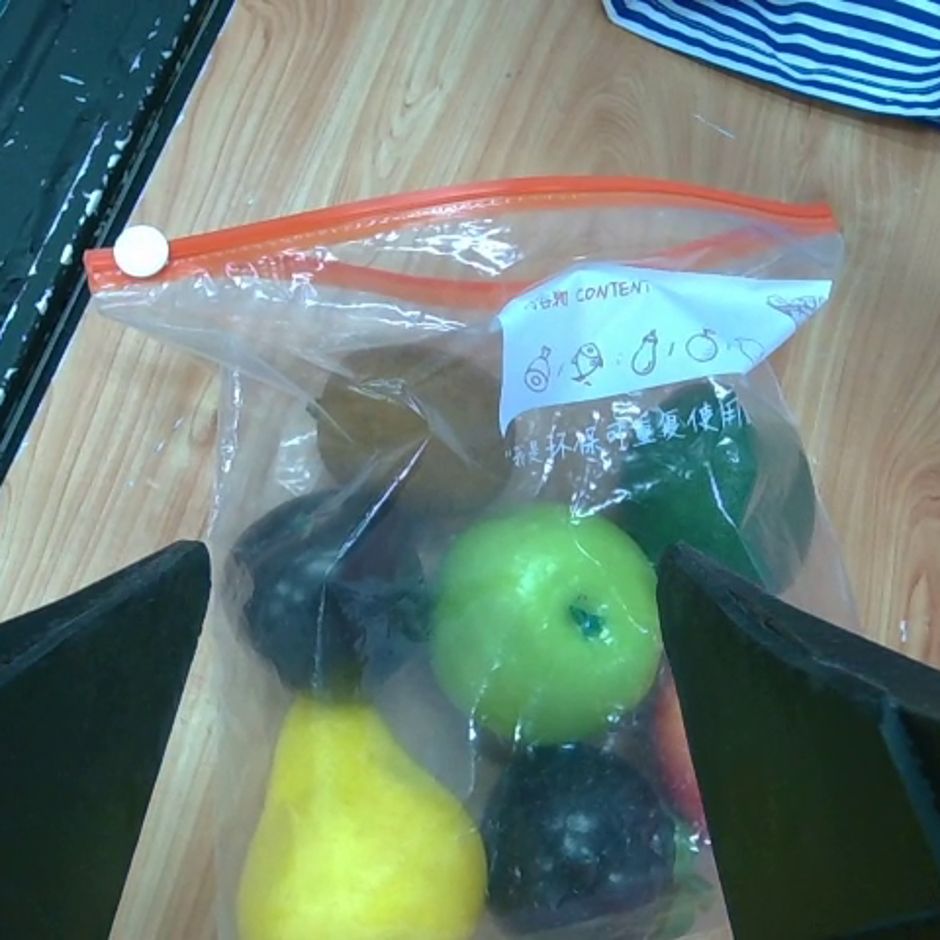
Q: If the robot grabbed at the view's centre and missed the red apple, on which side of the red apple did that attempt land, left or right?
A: left
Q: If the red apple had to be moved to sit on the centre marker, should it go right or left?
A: left
